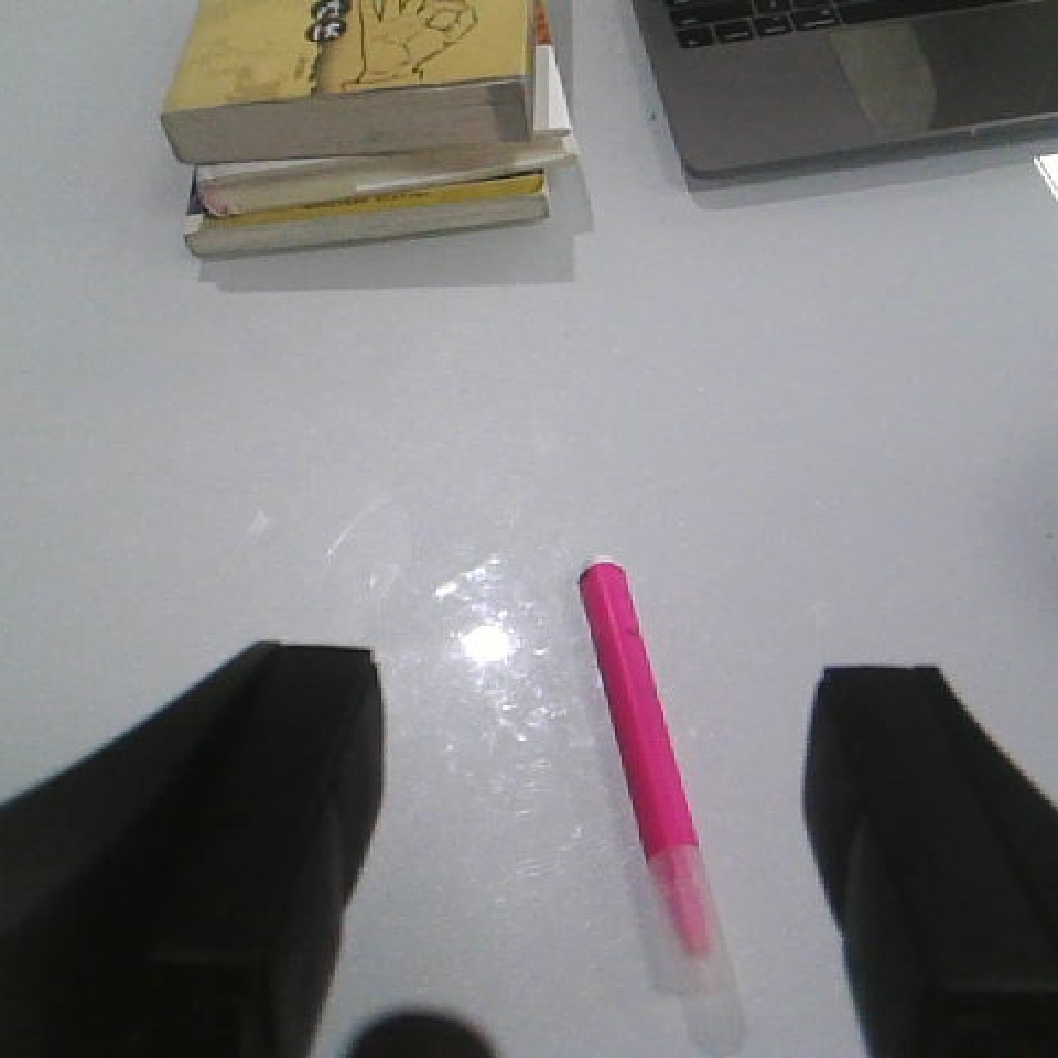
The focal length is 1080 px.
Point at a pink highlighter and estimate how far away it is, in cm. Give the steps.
Pixel: (635, 706)
Edges: (598, 560), (707, 989)
Size in the image = sqrt((707 - 598)^2 + (989 - 560)^2) = 443 px
Physical size ≈ 12.6 cm
Depth = focal length * physical size / size in the image = 1080 * 12.6 / 443 = 30.7 cm
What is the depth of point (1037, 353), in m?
0.408
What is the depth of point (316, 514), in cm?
38.2
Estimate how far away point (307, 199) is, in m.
0.456
